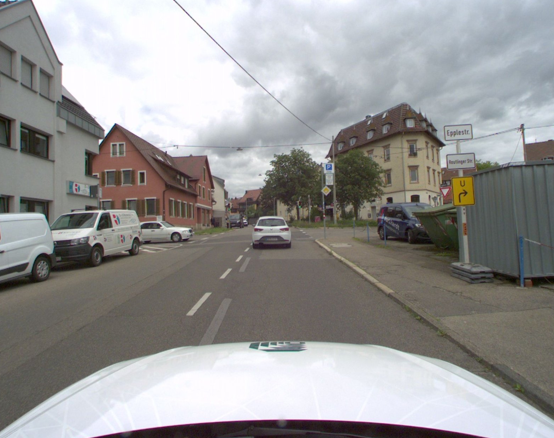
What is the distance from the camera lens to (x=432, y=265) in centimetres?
876

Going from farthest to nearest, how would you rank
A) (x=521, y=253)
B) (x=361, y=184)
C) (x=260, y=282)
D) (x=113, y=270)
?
(x=361, y=184)
(x=113, y=270)
(x=260, y=282)
(x=521, y=253)

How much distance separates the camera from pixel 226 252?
46.9 feet

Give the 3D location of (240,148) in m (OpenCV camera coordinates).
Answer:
(-3.29, -6.19, 30.28)

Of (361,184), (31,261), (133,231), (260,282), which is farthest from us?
(361,184)

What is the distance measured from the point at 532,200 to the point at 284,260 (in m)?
6.86

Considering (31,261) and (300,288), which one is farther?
(31,261)

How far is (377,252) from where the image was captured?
11.9 meters

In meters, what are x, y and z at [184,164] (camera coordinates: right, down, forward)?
(-11.74, -6.84, 43.24)

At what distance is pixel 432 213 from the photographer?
440 inches

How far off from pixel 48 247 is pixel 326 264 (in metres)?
7.79

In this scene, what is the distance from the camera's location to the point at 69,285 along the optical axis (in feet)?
26.3

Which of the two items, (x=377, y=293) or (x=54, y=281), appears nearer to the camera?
(x=377, y=293)

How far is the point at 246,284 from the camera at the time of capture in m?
7.41

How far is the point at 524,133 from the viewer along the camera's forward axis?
3380 centimetres

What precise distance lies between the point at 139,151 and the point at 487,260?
1180 inches

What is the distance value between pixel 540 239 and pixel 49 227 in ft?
38.0

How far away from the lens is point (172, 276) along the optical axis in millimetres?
8748

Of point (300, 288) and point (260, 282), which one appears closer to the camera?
point (300, 288)

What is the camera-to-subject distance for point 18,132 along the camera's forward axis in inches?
535

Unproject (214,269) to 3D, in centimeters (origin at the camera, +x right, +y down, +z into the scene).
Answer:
(-175, 139, 957)

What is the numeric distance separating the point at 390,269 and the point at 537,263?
3.05 metres

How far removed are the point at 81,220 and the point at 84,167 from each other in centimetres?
671
